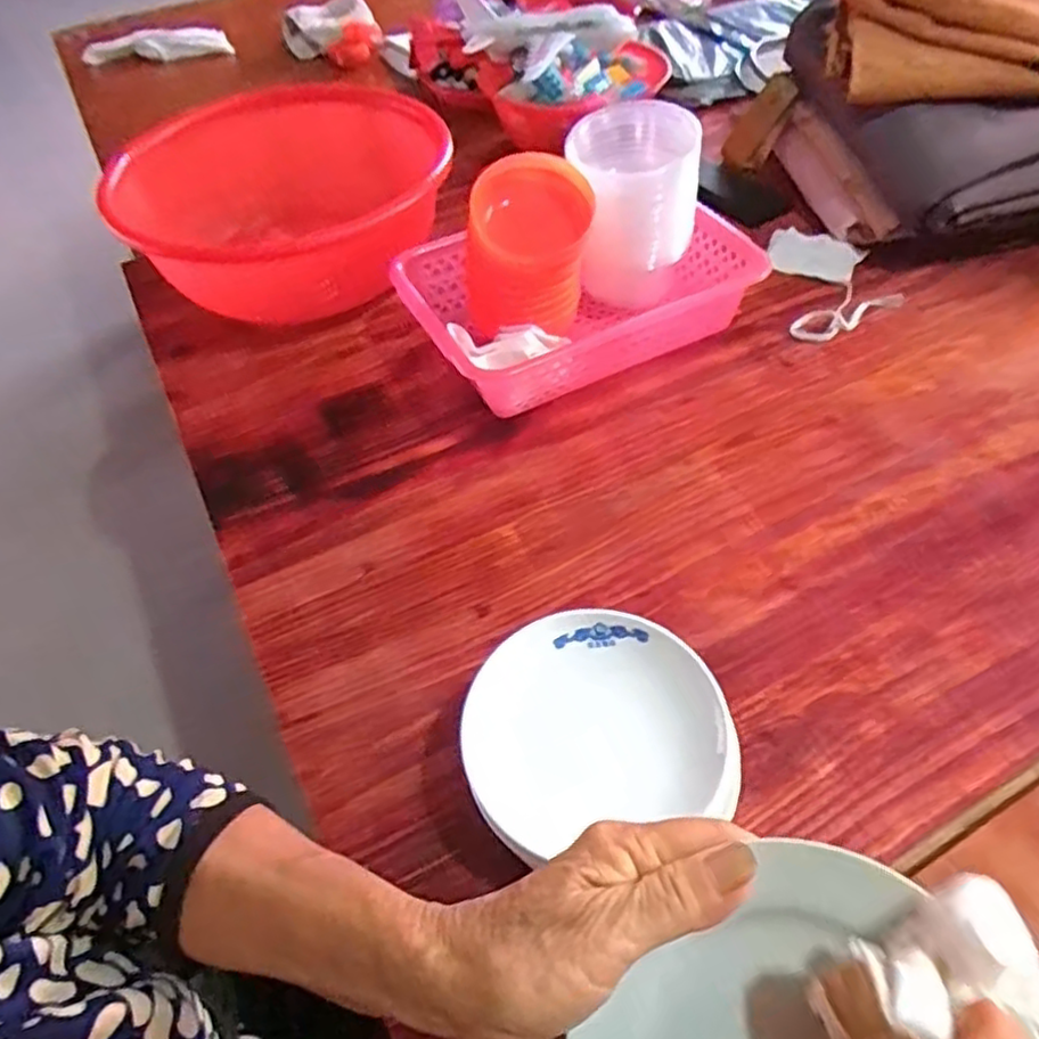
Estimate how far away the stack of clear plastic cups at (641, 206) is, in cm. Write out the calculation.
Edges: (637, 100), (623, 309)
Physical size ≈ 20.0 cm
Size in the image = √((637 - 623)² + (309 - 100)²) = 209 px
Focal length ≈ 750 px
Depth = focal length · physical size / size in the image = 750 · 20.0 / 209 = 71.8 cm
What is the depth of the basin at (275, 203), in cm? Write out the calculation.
Edges: (110, 230), (454, 145)
Physical size ≈ 39.3 cm
Size in the image = √((454 - 110)² + (230 - 145)²) = 354 px
Depth = focal length · physical size / size in the image = 750 · 39.3 / 354 = 83.3 cm
